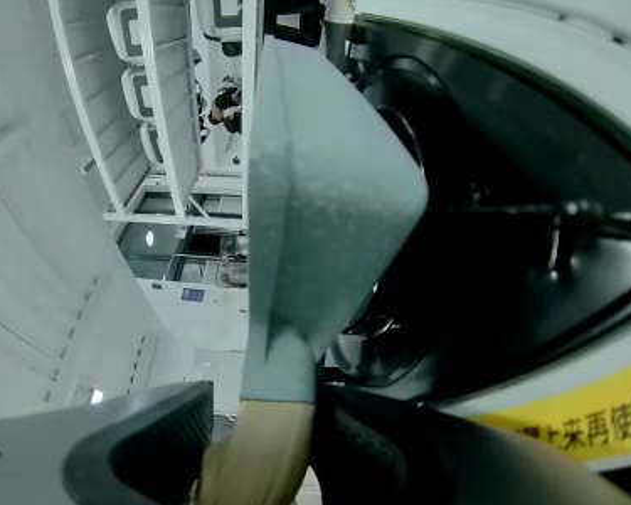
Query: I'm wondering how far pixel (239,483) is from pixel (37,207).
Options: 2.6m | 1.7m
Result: 2.6m
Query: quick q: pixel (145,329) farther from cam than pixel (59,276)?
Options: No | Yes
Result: Yes
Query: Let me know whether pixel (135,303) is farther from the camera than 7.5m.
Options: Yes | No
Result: No
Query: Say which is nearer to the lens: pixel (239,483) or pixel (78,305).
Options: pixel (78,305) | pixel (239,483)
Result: pixel (239,483)
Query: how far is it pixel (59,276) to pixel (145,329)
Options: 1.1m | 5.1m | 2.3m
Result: 2.3m
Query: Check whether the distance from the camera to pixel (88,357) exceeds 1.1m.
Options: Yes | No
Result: Yes
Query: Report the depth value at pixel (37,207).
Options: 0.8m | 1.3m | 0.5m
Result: 1.3m
